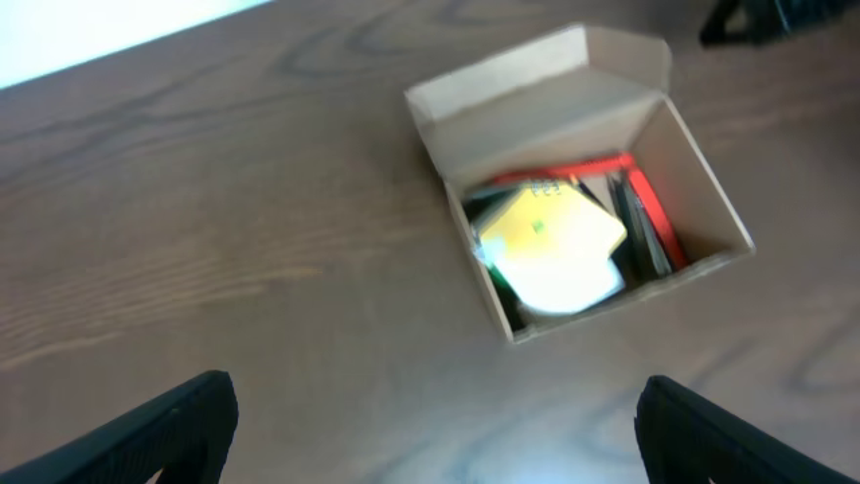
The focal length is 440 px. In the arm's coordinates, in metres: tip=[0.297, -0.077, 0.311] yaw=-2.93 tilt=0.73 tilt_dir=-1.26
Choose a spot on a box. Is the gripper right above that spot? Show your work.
Box: pixel (562, 101)
Where the gripper would land: (461, 371)
Gap right in the picture ≈ 0.095 m
Gap up in the picture ≈ 0.236 m
Picture right, in the arm's axes = (cos(yaw), sin(yaw)) = (cos(-2.93), sin(-2.93)) = (-0.978, -0.210)
Picture up, in the arm's axes = (-sin(yaw), cos(yaw)) = (0.210, -0.978)
Move = gap right * picture right + gap up * picture up = 0.095 * (-0.978, -0.210) + 0.236 * (0.210, -0.978) = (-0.043, -0.251) m
New position = tip + move = (0.297, -0.077) + (-0.043, -0.251) = (0.254, -0.328) m
Length of the move = sqrt((-0.043)^2 + (-0.251)^2) = 0.255 m
Lined up (within 0.02 m)? 0.255 >= 0.02, so no
